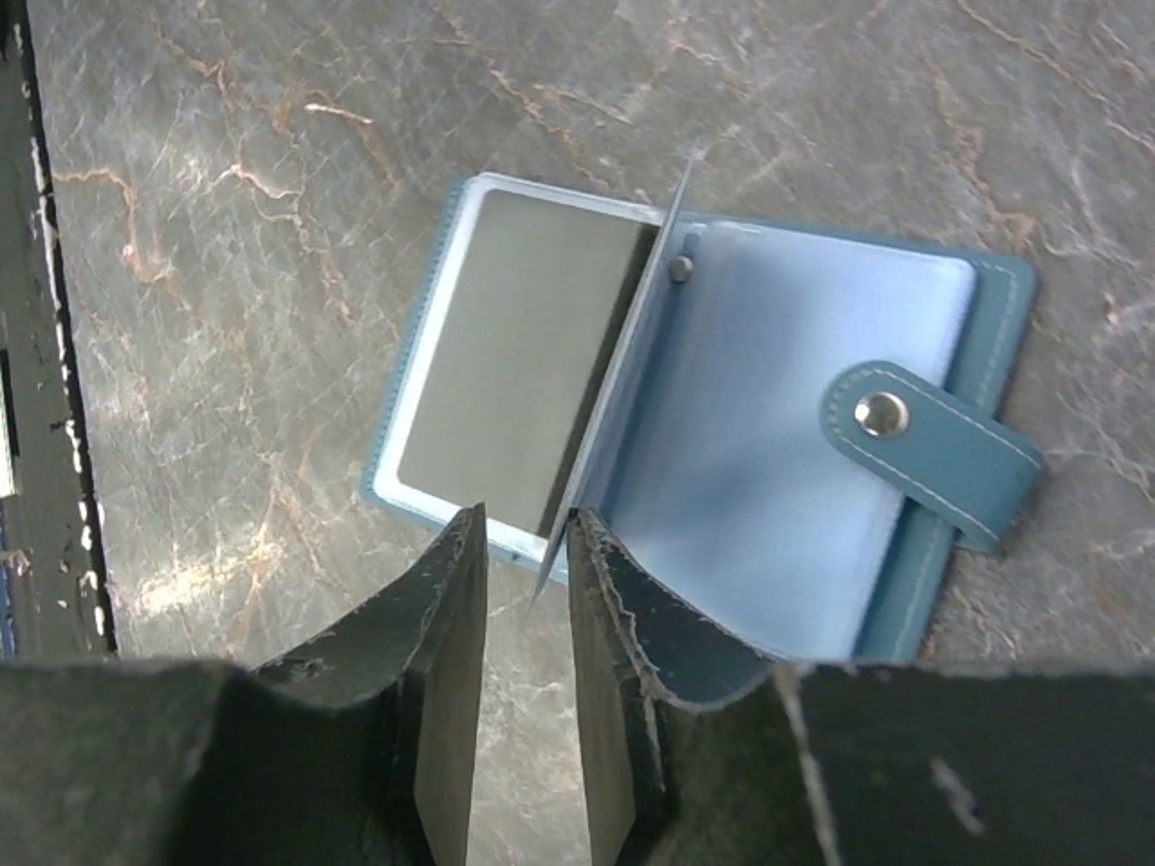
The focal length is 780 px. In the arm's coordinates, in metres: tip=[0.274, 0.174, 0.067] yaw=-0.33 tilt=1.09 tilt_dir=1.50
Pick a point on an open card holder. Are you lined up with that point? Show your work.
Open card holder: pixel (802, 469)
Going straight down, the gripper lands at: (633, 528)
Offset right in the image: about 0.044 m
Offset up in the image: about 0.012 m
Image right, in the arm's axes = (cos(yaw), sin(yaw)) = (cos(-0.33), sin(-0.33)) = (0.946, -0.324)
Image up, in the arm's axes = (-sin(yaw), cos(yaw)) = (0.324, 0.946)
Move = offset right * image right + offset up * image up = 0.044 * (0.946, -0.324) + 0.012 * (0.324, 0.946) = (0.046, -0.003) m
Target = tip + move = (0.274, 0.174) + (0.046, -0.003) = (0.320, 0.171) m
Length of the move = sqrt(0.046^2 + (-0.003)^2) = 0.046 m
Lined up (within 0.02 m)? 0.046 >= 0.02, so no
